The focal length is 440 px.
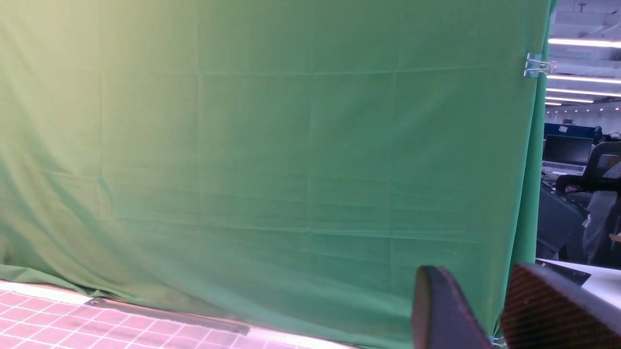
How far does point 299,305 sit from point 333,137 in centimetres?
28.8

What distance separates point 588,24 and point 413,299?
543.0cm

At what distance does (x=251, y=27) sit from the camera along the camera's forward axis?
0.69 meters

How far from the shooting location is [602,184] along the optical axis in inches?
89.03

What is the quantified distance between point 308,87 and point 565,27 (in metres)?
5.34

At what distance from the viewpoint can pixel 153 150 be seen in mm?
763

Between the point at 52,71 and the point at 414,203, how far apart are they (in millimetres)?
670

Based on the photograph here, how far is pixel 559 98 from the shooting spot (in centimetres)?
500.5

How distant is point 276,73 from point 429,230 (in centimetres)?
34.3

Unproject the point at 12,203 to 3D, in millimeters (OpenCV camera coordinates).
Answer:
(-587, 41, 844)

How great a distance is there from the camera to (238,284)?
0.76 metres

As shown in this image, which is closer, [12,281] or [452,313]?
[452,313]

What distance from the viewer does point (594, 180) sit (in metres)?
2.28

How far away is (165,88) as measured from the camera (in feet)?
2.42

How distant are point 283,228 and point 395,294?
21.1cm

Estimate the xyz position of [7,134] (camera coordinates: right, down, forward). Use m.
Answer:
(-0.583, -0.089, 0.823)

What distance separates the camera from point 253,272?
2.474 ft

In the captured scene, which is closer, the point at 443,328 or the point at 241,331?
the point at 443,328

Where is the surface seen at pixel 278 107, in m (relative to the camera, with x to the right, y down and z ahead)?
(-0.065, -0.120, 0.702)

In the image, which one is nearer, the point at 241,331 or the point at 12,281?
the point at 241,331

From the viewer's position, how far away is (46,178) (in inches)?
32.30

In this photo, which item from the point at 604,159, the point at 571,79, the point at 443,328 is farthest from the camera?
the point at 571,79

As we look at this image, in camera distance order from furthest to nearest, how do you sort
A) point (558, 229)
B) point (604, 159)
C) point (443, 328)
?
point (604, 159), point (558, 229), point (443, 328)
